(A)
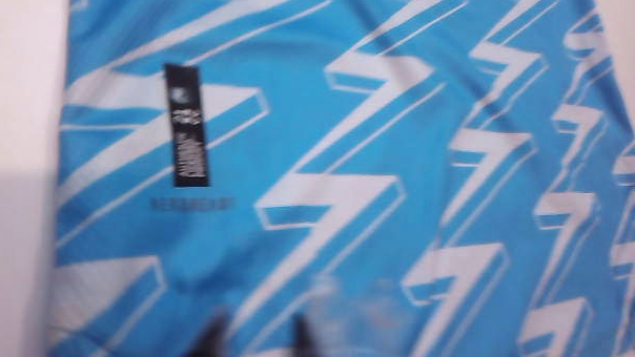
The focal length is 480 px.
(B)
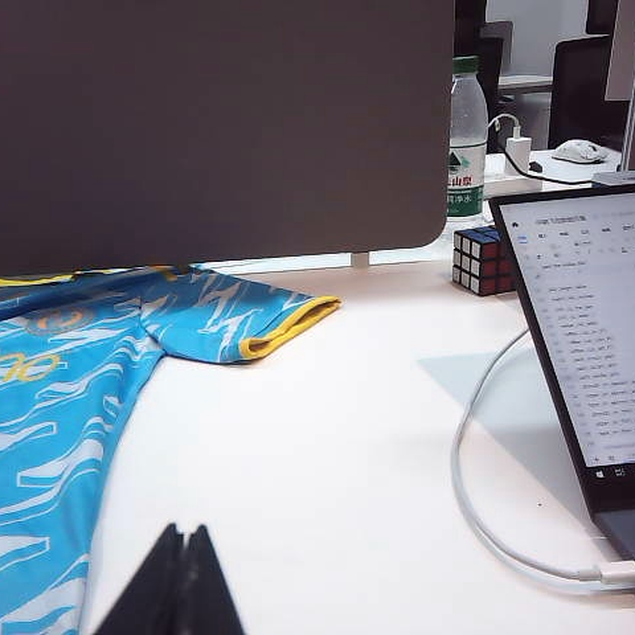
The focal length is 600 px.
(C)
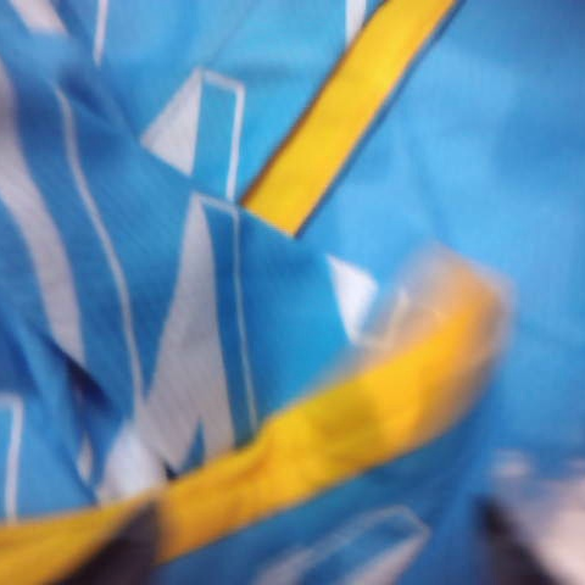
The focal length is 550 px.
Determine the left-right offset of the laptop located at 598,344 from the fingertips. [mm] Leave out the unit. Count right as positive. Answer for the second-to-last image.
213

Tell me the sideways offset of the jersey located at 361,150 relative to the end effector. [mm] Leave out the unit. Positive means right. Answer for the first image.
37

